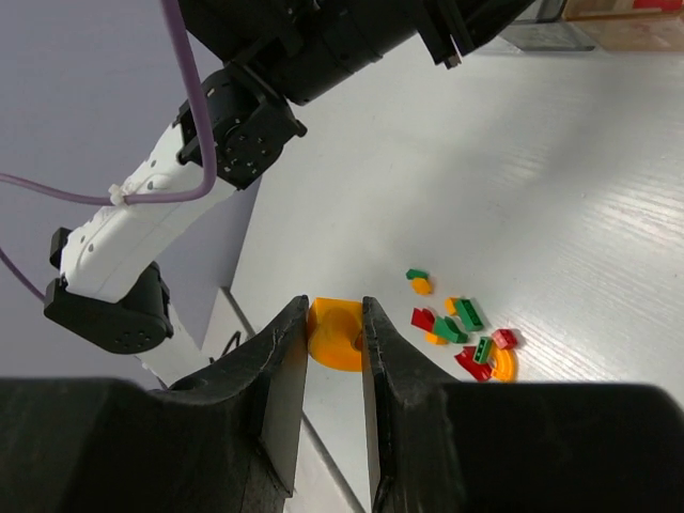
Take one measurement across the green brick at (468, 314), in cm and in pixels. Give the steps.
True size ≈ 3.2 cm
Edges: (461, 299), (476, 330)
Size in pixels = sqrt((476 - 461)^2 + (330 - 299)^2) = 34 px
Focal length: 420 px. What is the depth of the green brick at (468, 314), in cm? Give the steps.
Depth = focal length * true size / size in pixels = 420 * 3.2 / 34 = 39.5 cm
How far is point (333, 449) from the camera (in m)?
0.56
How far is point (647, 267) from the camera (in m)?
0.30
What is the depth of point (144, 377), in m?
0.95
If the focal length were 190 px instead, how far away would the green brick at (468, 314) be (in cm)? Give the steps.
Depth = focal length * true size / size in pixels = 190 * 3.2 / 34 = 17.9 cm
